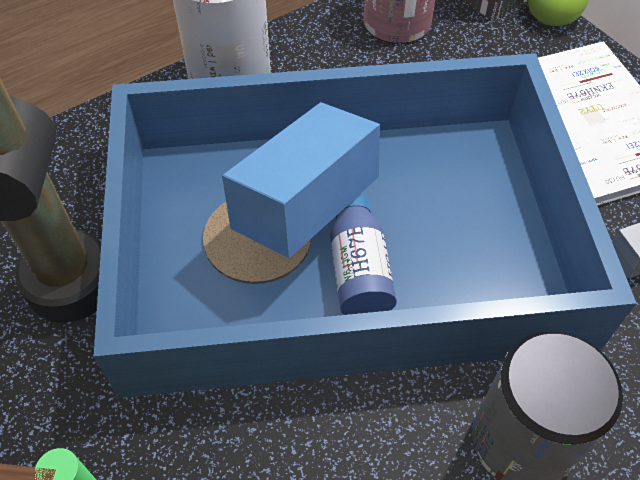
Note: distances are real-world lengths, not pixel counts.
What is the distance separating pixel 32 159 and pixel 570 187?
0.400 m

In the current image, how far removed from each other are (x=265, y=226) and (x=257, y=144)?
0.165m

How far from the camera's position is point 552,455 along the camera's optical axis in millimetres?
448

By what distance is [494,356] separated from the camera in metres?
0.567

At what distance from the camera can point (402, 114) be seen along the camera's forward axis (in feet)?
2.261

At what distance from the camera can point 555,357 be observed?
1.491 ft

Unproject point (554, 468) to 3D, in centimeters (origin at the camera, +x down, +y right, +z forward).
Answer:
(14.7, 15.1, 46.8)

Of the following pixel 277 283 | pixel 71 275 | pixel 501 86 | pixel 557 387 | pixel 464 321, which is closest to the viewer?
pixel 557 387

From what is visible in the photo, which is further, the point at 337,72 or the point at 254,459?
the point at 337,72

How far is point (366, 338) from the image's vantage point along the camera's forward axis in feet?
1.691

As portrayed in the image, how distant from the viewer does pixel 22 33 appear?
2.131 m

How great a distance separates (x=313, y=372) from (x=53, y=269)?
21.1 cm

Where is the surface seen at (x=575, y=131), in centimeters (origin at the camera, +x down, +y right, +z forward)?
(-10.3, 24.2, 68.8)

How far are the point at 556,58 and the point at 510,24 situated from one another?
0.079 meters

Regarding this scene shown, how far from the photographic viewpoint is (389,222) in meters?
0.643

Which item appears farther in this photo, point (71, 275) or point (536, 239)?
point (536, 239)

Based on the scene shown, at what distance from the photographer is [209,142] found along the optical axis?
2.270ft
